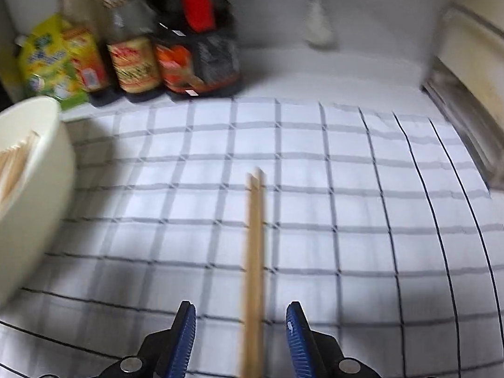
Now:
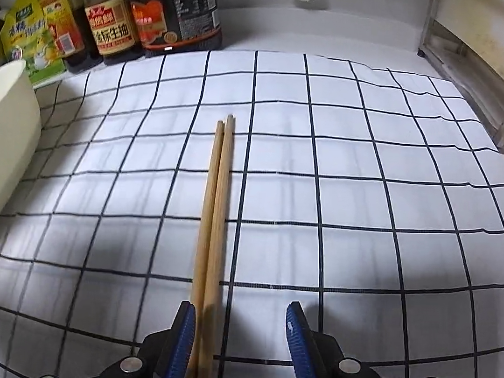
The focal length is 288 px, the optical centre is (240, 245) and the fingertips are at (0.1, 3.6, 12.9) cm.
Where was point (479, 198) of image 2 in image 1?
[469, 242]
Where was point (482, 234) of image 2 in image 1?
[469, 275]
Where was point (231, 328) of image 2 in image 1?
[273, 356]
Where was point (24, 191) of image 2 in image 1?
[67, 231]
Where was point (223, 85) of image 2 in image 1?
[249, 137]
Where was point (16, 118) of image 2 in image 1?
[51, 154]
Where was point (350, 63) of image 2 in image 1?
[361, 113]
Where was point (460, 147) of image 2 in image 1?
[455, 191]
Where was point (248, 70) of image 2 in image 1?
[270, 119]
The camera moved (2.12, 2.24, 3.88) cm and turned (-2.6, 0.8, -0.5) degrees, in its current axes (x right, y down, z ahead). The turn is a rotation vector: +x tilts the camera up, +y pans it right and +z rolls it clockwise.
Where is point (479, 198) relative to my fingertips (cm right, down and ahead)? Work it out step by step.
In image 1: (469, 242)
Lens distortion: too large to triangulate
Depth by eye ≈ 15.0 cm
Right of the camera ≈ 17.1 cm
Down from the camera ≈ -3.4 cm
From the fingertips = (right, down, depth) - fingertips = (17.1, -3.4, 15.0) - (0.1, 3.6, 12.9) = (17.0, -7.0, 2.1) cm
Between the fingers? no
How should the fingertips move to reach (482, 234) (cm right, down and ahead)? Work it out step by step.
In image 1: (469, 275)
Lens distortion: too large to triangulate
Depth by eye ≈ 13.8 cm
Right of the camera ≈ 15.8 cm
Down from the camera ≈ -0.7 cm
From the fingertips = (right, down, depth) - fingertips = (15.8, -0.7, 13.8) - (0.1, 3.6, 12.9) = (15.7, -4.3, 0.9) cm
Between the fingers? no
